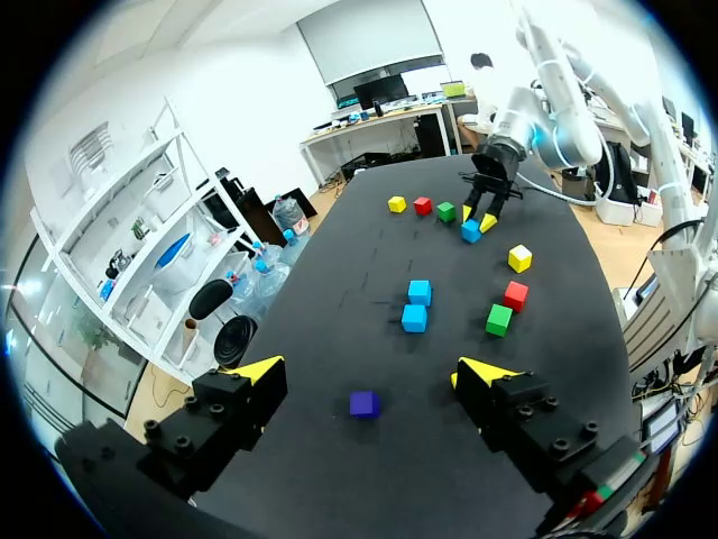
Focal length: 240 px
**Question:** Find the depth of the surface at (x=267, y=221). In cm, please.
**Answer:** The camera is 190.1 centimetres from the surface at (x=267, y=221).

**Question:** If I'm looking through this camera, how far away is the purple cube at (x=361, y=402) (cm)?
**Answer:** Somewhere near 26.5 centimetres.

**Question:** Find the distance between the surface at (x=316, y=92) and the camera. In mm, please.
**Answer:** About 2588 millimetres.

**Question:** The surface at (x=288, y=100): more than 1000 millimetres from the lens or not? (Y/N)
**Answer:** Y

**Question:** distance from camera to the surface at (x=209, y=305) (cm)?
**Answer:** It's roughly 104.3 centimetres from the lens.

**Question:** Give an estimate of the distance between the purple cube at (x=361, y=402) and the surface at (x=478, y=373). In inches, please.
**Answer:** Approximately 8.9 inches.

